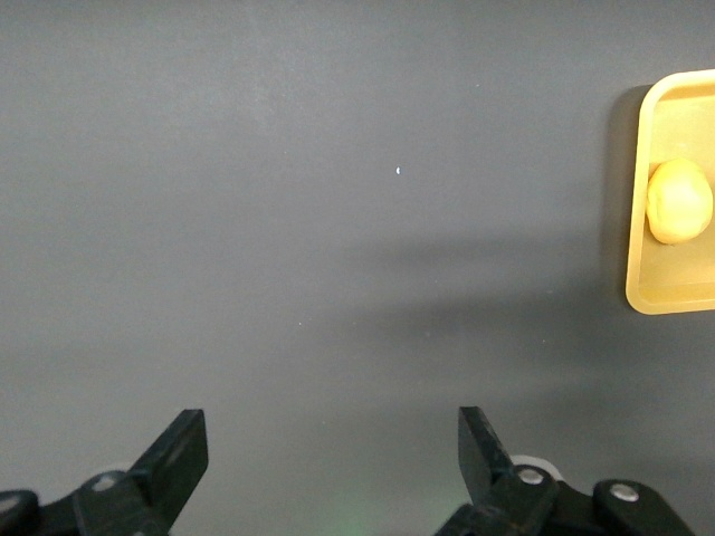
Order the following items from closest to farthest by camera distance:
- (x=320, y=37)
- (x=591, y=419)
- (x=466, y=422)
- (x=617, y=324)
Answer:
(x=466, y=422) → (x=320, y=37) → (x=617, y=324) → (x=591, y=419)

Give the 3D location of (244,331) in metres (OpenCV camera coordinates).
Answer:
(-0.147, 0.073, 0.546)

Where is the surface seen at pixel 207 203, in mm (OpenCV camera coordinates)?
(-179, -80, 502)

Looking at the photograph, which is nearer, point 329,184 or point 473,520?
point 473,520

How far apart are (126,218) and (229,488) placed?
397 millimetres

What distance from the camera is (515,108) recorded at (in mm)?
471

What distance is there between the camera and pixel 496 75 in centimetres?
46.2

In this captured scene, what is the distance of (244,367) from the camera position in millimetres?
560

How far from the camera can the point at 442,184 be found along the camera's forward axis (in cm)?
49.4

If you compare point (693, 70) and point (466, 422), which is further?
point (693, 70)

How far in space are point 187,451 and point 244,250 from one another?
1.314ft

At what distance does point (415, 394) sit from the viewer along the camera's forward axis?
57.0 cm

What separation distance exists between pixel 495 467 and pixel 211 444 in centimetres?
56.7

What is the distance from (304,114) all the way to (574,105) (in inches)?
11.65

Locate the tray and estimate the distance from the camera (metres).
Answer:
[639, 202], 0.470 metres

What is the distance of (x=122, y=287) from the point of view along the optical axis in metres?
0.530

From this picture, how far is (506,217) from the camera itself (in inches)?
19.85

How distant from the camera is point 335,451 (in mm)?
595
